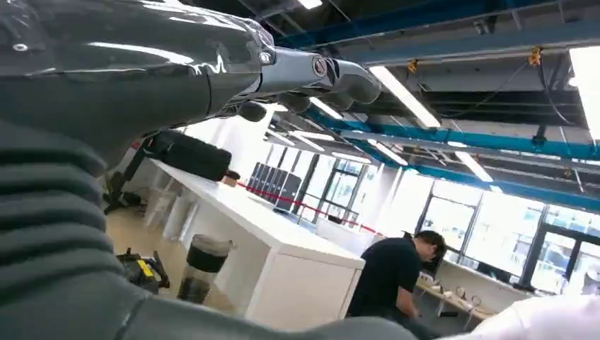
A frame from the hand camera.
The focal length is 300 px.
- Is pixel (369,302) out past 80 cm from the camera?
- Yes
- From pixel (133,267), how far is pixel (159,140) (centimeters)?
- 51.3 cm
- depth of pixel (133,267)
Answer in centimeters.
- 62.4 cm
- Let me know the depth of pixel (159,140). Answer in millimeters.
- 1016 mm
